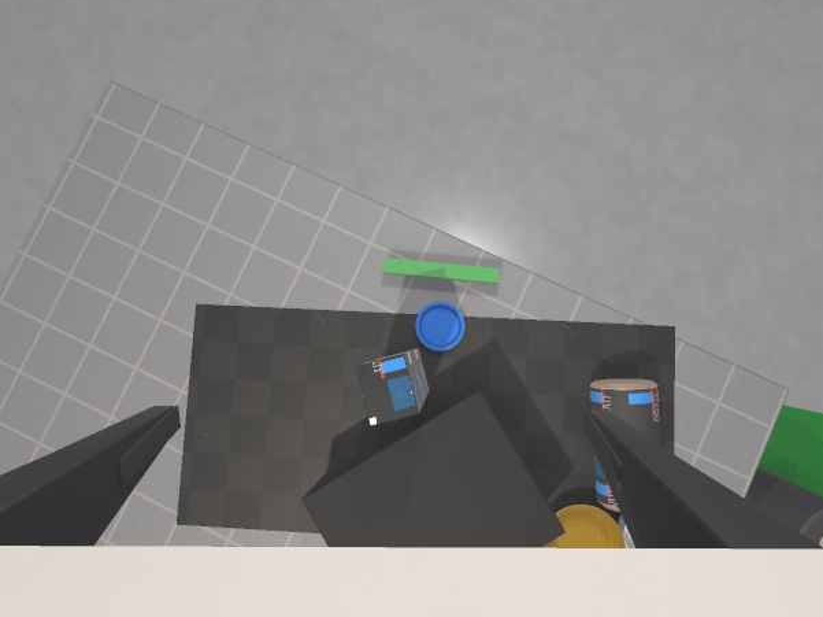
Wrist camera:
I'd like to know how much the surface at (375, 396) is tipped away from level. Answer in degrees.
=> 0 deg.
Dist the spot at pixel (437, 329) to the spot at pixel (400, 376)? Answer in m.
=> 0.173 m.
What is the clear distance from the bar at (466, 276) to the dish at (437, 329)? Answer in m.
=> 0.025 m.
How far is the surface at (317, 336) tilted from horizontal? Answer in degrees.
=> 0 deg.
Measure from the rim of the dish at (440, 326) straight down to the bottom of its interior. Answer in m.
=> 0.007 m.
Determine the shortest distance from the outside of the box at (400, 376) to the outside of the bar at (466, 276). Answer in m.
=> 0.079 m.
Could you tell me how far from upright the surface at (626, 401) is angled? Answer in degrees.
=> 76 deg.
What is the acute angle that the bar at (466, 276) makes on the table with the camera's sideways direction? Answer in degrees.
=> 6 deg.
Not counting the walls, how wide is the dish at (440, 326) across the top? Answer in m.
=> 0.047 m.
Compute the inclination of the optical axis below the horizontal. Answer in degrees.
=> 84 deg.
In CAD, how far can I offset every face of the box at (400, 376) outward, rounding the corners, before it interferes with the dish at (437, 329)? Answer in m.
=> 0.007 m.
